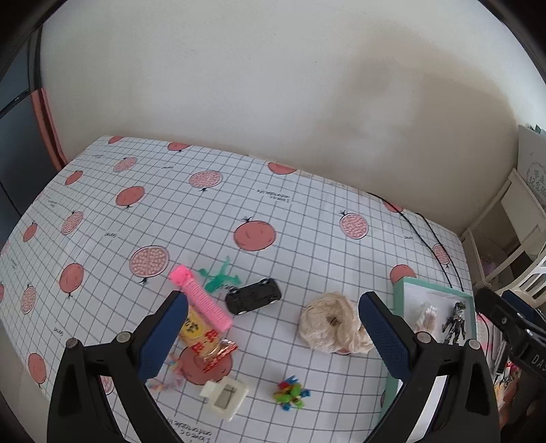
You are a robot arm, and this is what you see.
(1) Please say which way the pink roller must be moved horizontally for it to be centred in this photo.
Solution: Right
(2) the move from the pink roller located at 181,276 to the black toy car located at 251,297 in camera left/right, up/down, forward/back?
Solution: 3.9 inches right, then 1.0 inches down, then 0.1 inches back
